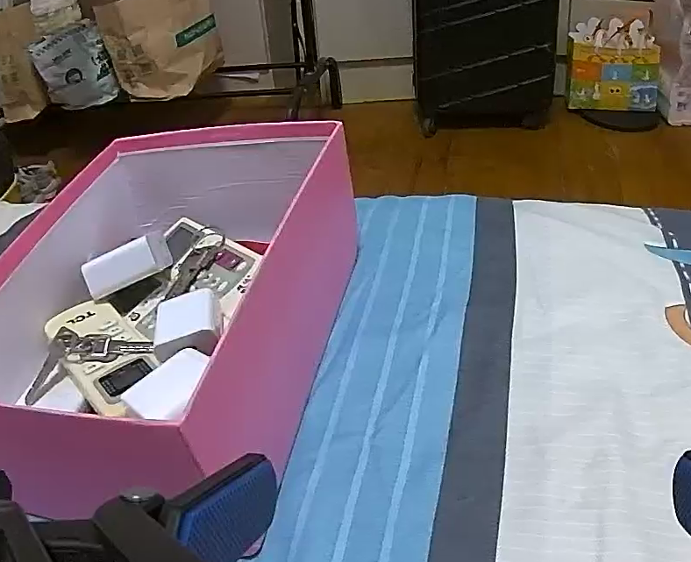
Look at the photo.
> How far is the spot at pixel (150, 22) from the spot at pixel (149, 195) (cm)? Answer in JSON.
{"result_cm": 112.1}
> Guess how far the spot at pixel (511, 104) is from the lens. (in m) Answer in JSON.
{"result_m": 1.567}
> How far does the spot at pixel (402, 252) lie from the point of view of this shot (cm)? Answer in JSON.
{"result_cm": 50.6}
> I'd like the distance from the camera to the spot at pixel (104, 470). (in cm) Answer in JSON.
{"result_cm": 28.6}
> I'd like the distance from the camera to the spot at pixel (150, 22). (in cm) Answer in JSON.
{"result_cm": 145.5}
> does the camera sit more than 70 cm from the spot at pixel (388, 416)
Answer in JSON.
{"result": false}
